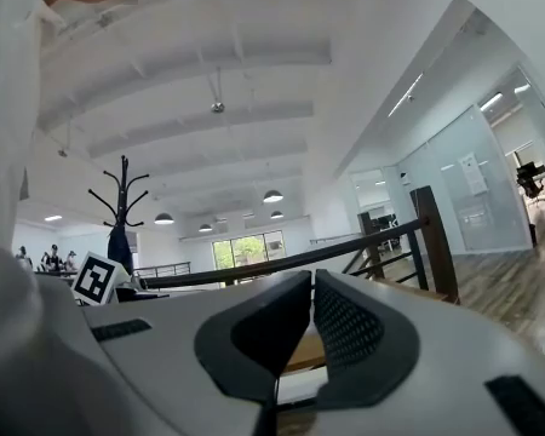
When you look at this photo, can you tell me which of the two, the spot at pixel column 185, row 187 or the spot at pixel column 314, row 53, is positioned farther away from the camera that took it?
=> the spot at pixel column 185, row 187
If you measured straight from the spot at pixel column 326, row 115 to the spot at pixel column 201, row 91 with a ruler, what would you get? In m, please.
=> 2.25 m
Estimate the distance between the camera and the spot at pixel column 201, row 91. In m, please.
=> 2.70 m
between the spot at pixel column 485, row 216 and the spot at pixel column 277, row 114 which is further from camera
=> the spot at pixel column 277, row 114
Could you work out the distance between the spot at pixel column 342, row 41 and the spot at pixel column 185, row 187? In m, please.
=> 5.72 m
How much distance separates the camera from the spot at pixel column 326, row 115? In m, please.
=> 2.86 m
